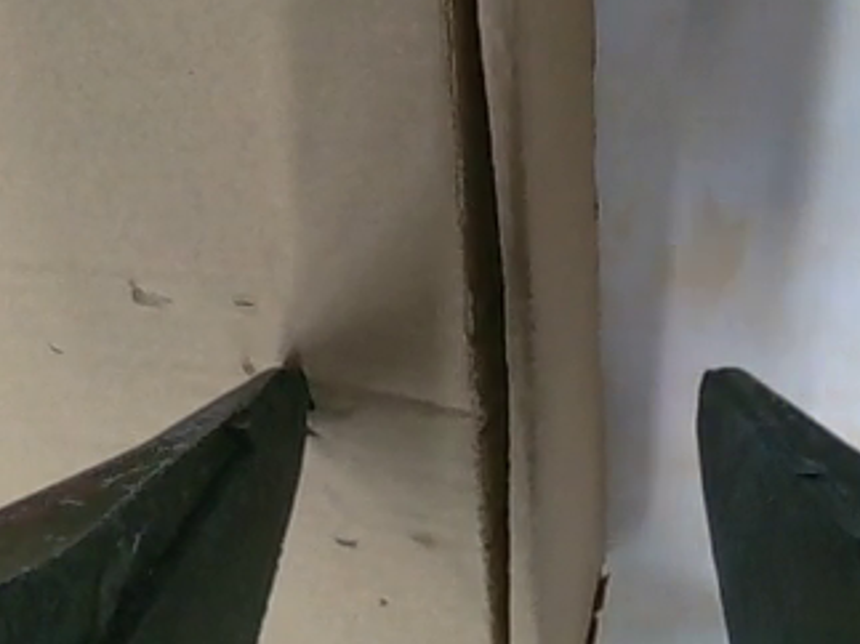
Where is the box at <123, 33> left-right relative to the gripper fingers, and how far?
A: 5 centimetres to the left
B: 5 centimetres to the right
A
How far ahead of the fingertips is the box at <123, 33>, measured along the gripper's pointing direction (cm)? A rough figure will do.
3 centimetres
